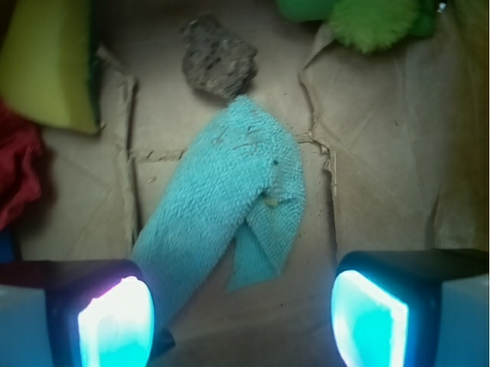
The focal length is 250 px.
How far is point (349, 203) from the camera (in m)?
0.134
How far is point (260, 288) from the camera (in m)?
0.134
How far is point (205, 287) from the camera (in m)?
0.133
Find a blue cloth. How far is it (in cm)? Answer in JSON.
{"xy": [235, 187], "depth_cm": 10.5}
